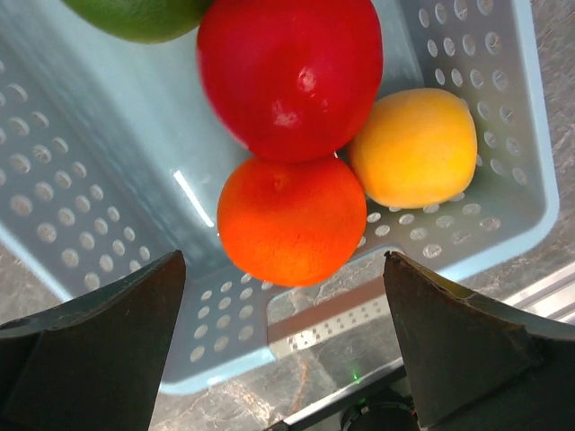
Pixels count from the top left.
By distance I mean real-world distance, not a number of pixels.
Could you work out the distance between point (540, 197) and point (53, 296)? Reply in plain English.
approx 30 cm

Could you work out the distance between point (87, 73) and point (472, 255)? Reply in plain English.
Approximately 22 cm.

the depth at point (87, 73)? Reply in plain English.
Approximately 19 cm.

